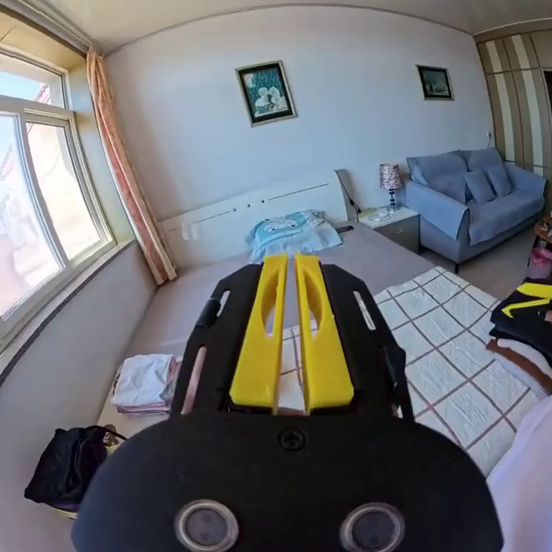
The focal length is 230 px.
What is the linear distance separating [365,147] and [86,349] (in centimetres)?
299.7

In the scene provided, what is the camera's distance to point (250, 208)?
2310 mm

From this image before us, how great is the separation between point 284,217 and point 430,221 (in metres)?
1.487

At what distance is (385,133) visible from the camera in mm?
2173

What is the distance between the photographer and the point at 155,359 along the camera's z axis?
937 mm

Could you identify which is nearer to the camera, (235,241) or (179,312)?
(179,312)

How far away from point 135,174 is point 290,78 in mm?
1870

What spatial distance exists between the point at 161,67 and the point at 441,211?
3194 millimetres

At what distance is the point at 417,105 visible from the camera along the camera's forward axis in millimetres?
2055

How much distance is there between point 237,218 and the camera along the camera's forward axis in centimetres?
233.1

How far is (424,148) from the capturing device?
227.3 centimetres

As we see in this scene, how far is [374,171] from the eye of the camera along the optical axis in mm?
2321

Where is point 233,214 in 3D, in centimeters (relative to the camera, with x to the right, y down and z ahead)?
(-43.6, -62.4, 231.7)

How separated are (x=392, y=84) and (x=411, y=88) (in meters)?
0.296

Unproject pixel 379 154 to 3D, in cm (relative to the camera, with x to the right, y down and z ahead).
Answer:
(116.4, -135.3, 225.8)

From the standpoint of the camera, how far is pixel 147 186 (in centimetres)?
214.7

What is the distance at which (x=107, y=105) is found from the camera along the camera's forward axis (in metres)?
1.561

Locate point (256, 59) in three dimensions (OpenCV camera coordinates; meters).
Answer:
(-0.222, -2.207, 1.760)

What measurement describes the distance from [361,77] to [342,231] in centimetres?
180.4

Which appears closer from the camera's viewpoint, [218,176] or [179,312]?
[179,312]
